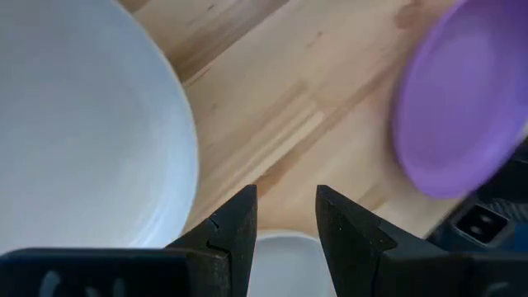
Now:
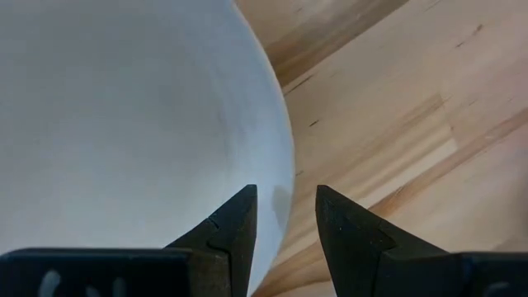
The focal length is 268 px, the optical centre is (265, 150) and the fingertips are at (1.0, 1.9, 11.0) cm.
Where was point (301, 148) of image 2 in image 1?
[204, 128]
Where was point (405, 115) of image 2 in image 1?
[281, 96]
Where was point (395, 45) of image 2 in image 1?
[264, 47]
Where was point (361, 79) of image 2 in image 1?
[243, 73]
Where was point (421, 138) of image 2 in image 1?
[296, 112]
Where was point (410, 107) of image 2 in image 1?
[283, 90]
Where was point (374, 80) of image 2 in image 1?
[252, 73]
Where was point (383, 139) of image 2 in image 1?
[267, 116]
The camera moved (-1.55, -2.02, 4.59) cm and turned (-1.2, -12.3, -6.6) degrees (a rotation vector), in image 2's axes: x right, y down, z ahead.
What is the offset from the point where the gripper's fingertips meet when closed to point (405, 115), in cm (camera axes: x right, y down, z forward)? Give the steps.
Match in image 1: (281, 96)
Lens distortion: small
With the camera's turn undone = (281, 96) rotated by (1.2, 12.3, 6.6) degrees = (347, 94)
Parallax in x = 347 - 405 = -58 px
Pixels from centre = 347 - 265 = 82 px
Depth = (focal length * move right - pixels from centre * move ahead) / parallax = (268 * (-1.55) - 82 * 4.59) / (-58) = (-415.4 - 376.38) / (-58) = -791.78 / (-58) = 13.7 cm
Right of the camera = (x - centre x) * depth / focal length = (405 - 265) * 13.7 / 268 = 7.2 cm
Down from the camera = (y - centre y) * depth / focal length = (115 - 150) * 13.7 / 268 = -1.8 cm
Offset = (right, down, depth) - fingertips = (7.2, -1.8, 13.7) - (1.0, 1.9, 11.0) = (6.2, -3.7, 2.7) cm
Is that point where the fingertips would close? no
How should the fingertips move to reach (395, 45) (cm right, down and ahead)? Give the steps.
Match in image 1: (264, 47)
Lens distortion: small
With the camera's turn undone = (264, 47) rotated by (1.2, 12.3, 6.6) degrees = (335, 42)
Parallax in x = 335 - 395 = -60 px
Pixels from centre = 335 - 265 = 70 px
Depth = (focal length * move right - pixels from centre * move ahead) / parallax = (268 * (-1.55) - 70 * 4.59) / (-60) = (-415.4 - 321.3) / (-60) = -736.7 / (-60) = 12.3 cm
Right of the camera = (x - centre x) * depth / focal length = (395 - 265) * 12.3 / 268 = 6.0 cm
Down from the camera = (y - centre y) * depth / focal length = (45 - 150) * 12.3 / 268 = -4.8 cm
Offset = (right, down, depth) - fingertips = (6.0, -4.8, 12.3) - (1.0, 1.9, 11.0) = (5.0, -6.7, 1.3) cm
Is that point where the fingertips would close? no
